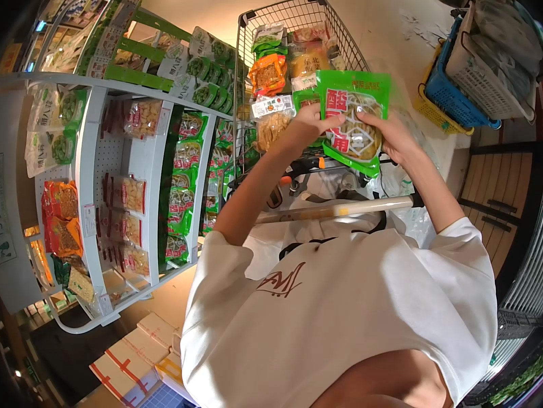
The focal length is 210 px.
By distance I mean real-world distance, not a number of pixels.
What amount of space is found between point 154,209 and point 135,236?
0.198 metres

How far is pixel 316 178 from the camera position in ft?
4.551

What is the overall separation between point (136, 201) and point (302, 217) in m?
0.655

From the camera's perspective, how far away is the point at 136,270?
2.514ft

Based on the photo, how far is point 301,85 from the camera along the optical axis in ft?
2.236

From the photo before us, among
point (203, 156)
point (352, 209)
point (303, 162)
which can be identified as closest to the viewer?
point (352, 209)

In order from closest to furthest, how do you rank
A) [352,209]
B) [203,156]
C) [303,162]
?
[352,209]
[303,162]
[203,156]

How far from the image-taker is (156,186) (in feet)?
2.246

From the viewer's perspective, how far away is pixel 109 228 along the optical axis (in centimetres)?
69.8

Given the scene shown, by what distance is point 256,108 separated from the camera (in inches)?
24.11

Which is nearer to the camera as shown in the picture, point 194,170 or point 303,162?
point 303,162

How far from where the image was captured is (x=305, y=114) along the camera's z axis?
338 mm

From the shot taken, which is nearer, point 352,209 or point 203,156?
point 352,209

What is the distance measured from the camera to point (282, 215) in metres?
0.482

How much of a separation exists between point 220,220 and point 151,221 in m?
0.493

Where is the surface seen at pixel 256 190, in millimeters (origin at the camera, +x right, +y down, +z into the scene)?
(-25, -22, 356)

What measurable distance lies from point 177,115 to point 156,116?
0.212 meters

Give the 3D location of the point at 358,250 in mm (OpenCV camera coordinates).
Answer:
(133, 71, 294)

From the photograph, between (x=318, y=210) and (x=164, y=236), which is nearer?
(x=318, y=210)

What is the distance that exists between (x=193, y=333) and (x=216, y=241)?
158mm

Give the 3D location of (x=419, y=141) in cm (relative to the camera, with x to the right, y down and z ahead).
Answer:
(95.3, -40.9, 105.4)

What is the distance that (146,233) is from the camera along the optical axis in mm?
723

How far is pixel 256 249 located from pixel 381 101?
148.0cm
